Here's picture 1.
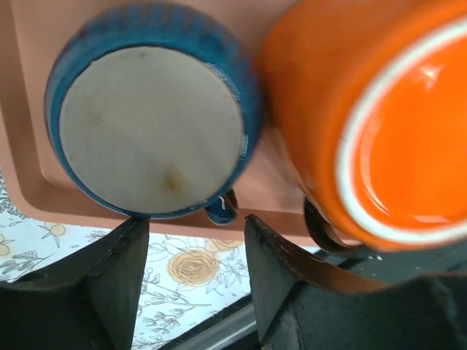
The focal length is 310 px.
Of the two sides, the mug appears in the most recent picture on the left.
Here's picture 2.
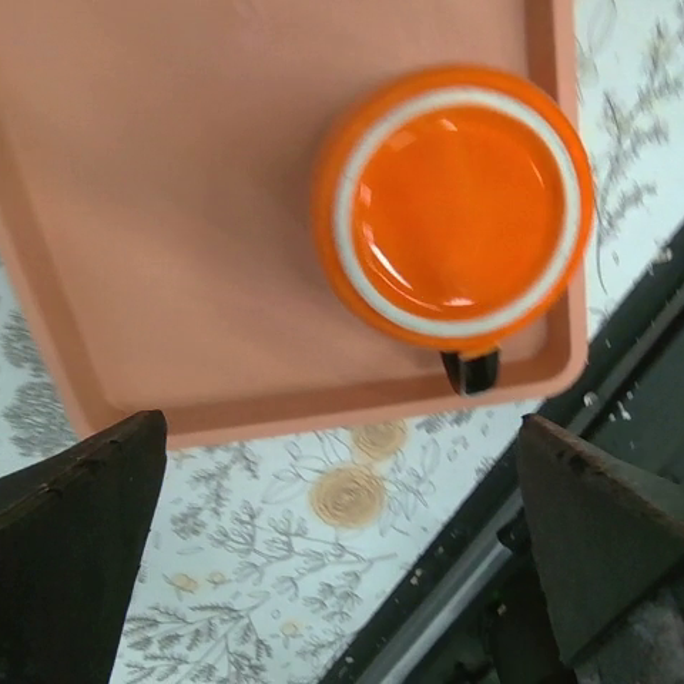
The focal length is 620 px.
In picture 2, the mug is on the right.
